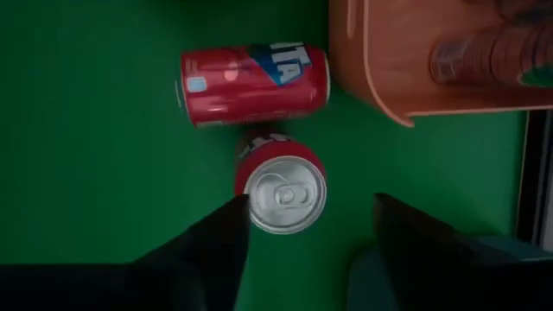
Q1. Should the camera pan right to bring the orange bin at (384, 31) to the centre of the shot?
A1. yes

Q2. The orange bin at (384, 31) gets reached by a sideways scan starting at the image centre if the scan goes which way, right or left?
A2. right

